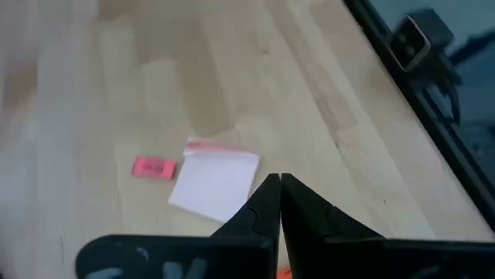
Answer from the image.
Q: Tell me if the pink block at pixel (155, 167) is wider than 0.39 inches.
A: Yes.
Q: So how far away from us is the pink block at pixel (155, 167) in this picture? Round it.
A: 11 inches.
